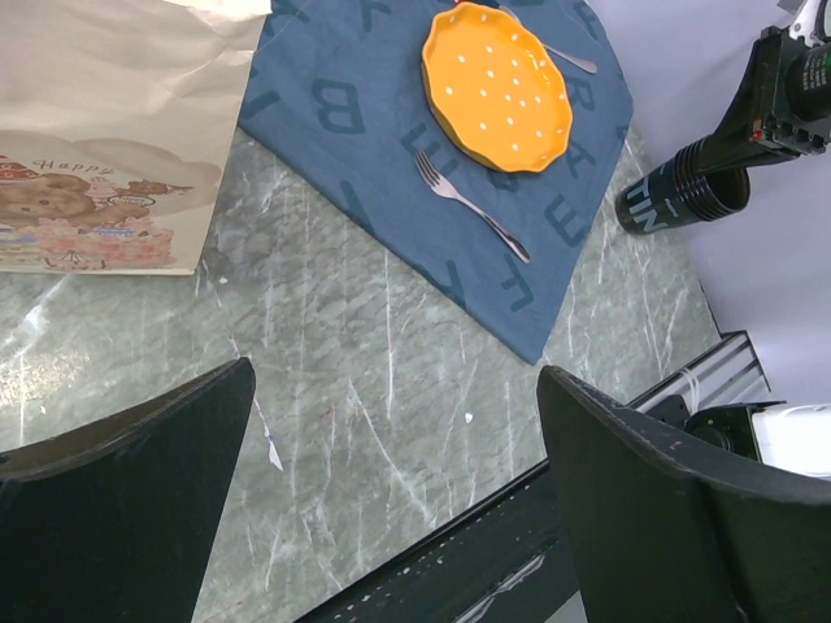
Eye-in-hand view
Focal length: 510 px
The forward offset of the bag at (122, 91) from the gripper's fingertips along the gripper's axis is 7.4 centimetres.
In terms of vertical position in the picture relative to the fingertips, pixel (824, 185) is further up.
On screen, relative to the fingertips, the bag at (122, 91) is higher.
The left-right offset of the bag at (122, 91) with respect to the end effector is 8.8 centimetres to the left.
